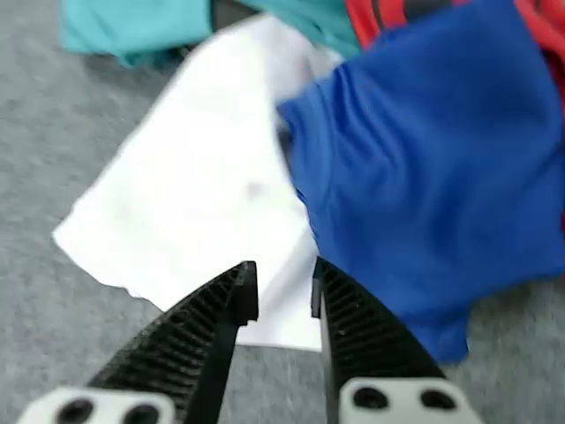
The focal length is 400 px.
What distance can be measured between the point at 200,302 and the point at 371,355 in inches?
1.81

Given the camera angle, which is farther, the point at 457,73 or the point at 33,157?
the point at 33,157

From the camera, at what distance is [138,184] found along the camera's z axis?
0.826ft

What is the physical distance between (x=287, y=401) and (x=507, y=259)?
148 mm

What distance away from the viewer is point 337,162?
0.665 feet

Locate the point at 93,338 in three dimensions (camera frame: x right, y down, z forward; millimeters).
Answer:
(-111, 82, 252)

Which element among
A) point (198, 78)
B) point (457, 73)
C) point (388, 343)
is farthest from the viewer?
point (198, 78)

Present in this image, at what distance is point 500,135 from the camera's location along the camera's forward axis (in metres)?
0.198

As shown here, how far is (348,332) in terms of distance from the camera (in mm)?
94

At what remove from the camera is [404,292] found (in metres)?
0.205

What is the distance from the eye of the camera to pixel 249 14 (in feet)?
0.807

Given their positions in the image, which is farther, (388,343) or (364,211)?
(364,211)

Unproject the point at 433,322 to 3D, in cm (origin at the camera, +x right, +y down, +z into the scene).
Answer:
(8.8, 6.3, 21.9)

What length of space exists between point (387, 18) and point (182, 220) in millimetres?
163

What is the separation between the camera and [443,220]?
0.203 meters

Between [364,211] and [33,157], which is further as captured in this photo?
[33,157]

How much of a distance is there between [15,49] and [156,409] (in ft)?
0.909

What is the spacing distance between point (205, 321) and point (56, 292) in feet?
0.643

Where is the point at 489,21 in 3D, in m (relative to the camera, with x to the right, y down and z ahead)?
(0.099, -0.084, 0.184)

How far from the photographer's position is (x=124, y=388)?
3.10 inches

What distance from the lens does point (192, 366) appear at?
0.085 m

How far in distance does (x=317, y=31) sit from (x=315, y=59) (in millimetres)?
16

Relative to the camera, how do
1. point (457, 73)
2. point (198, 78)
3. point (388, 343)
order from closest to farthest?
point (388, 343), point (457, 73), point (198, 78)
